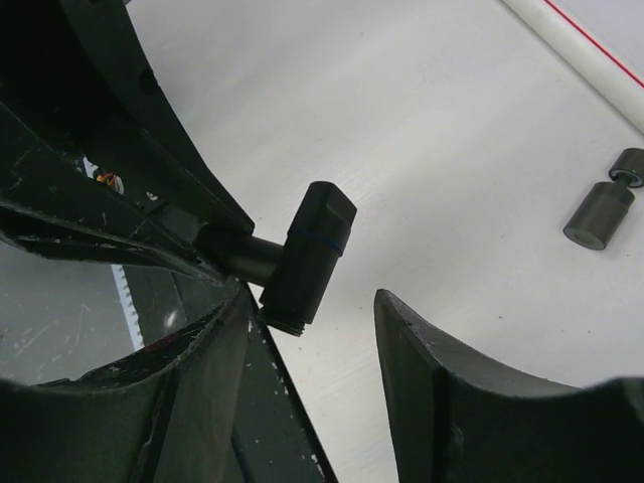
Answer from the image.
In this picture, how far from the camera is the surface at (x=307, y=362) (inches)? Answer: 12.8 inches
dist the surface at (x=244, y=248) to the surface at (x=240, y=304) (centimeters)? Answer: 4.1 centimeters
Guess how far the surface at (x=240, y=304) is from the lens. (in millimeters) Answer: 131 millimeters
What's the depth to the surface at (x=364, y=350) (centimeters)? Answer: 31.1 centimeters
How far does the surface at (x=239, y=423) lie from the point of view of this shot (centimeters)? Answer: 32.7 centimeters
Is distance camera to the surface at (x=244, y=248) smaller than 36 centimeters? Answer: Yep
